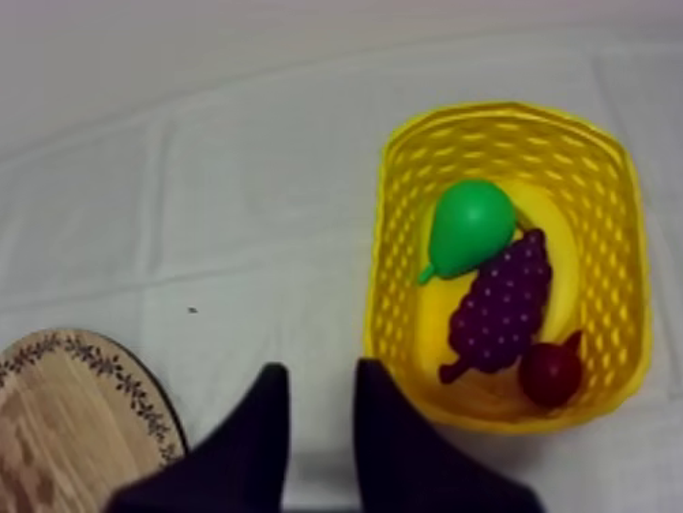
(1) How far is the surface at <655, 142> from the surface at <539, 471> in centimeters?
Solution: 31.3 cm
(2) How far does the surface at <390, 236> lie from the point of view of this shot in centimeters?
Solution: 35.7 cm
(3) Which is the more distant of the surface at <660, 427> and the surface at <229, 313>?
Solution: the surface at <229, 313>
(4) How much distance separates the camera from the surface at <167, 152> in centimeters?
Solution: 51.8 cm
